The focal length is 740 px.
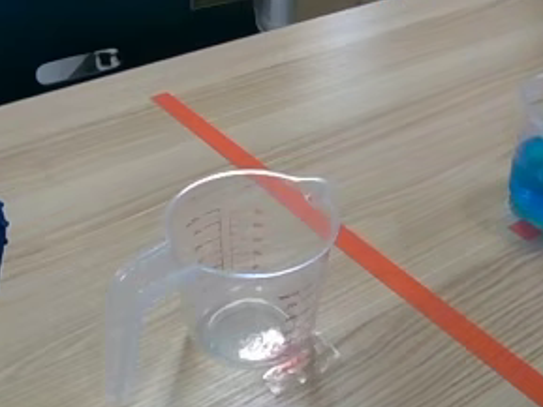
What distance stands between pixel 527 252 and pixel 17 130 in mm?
422

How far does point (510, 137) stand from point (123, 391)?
1.364 feet

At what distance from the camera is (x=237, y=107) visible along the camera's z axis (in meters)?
0.675

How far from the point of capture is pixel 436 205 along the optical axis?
55.5 cm

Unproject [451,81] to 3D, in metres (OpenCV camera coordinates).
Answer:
(0.174, -0.118, 0.731)

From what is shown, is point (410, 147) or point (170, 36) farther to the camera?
point (170, 36)

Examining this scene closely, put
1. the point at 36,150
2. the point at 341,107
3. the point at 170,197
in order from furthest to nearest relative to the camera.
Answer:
the point at 341,107 → the point at 36,150 → the point at 170,197

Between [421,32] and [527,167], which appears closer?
[527,167]

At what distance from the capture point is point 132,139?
62.1 centimetres

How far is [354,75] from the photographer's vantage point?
0.734 m

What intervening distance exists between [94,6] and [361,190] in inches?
15.77

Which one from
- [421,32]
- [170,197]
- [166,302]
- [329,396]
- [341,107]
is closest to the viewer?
[329,396]

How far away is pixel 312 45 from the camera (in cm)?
79.3

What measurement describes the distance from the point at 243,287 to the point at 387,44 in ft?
1.697

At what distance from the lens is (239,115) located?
0.661m

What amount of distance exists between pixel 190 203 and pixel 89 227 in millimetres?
159

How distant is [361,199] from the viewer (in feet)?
1.835

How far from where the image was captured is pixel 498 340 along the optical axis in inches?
17.39

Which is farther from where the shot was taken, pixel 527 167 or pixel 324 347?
pixel 527 167

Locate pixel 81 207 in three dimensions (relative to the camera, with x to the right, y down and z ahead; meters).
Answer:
(-0.140, 0.003, 0.538)

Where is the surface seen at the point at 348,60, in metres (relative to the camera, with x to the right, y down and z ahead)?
(0.077, -0.145, 0.763)

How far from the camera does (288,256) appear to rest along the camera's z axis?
43.3cm

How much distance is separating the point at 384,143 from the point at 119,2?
361 millimetres
